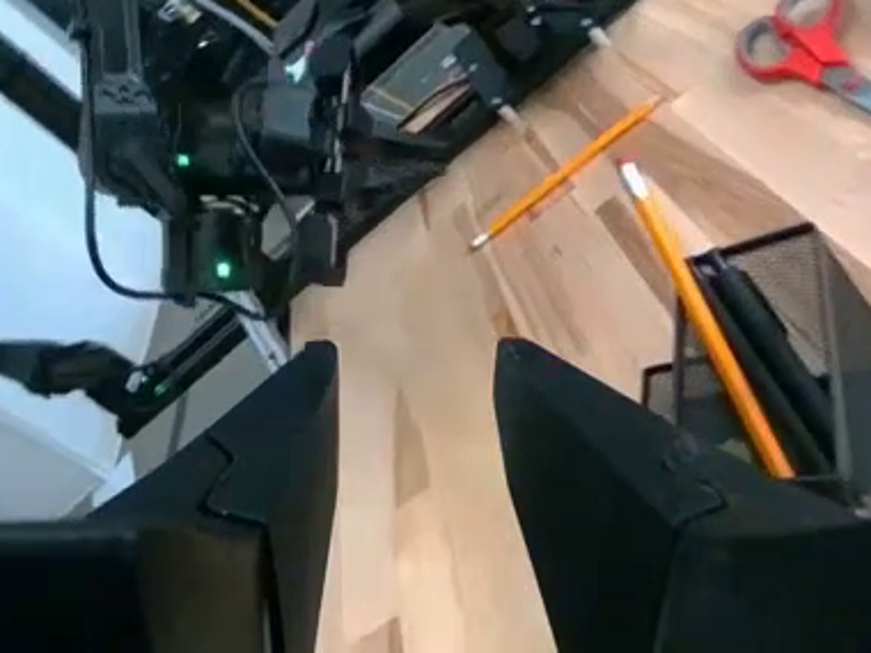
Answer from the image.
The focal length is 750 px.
Prompt: The pencil at pixel <704, 315> sits on which side of the fingers, left or right?
Response: Right

Prompt: how far forward must the claw go to be level with the pencil at pixel <704, 315>
In cm, please.
Response: 15.4 centimetres

